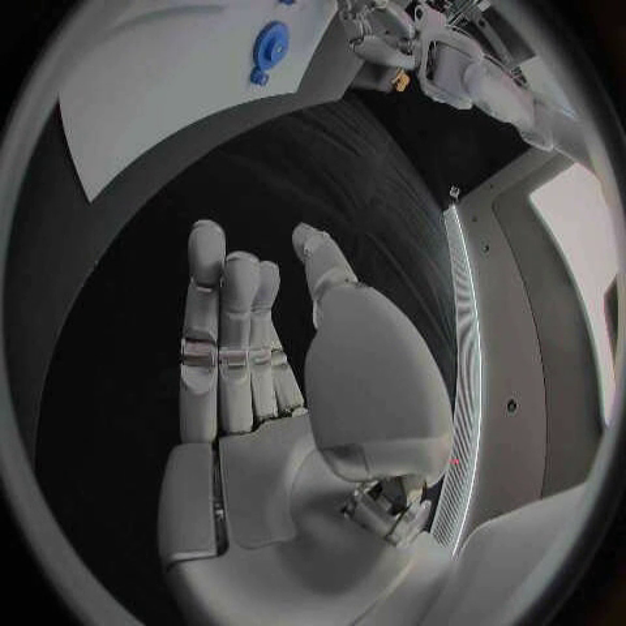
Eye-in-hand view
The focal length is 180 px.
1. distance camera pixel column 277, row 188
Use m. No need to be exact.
0.8
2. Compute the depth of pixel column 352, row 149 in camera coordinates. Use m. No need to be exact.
1.2
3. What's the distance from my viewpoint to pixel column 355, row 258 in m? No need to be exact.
1.0
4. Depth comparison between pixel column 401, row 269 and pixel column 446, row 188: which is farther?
pixel column 446, row 188
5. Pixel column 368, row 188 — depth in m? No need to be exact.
1.2
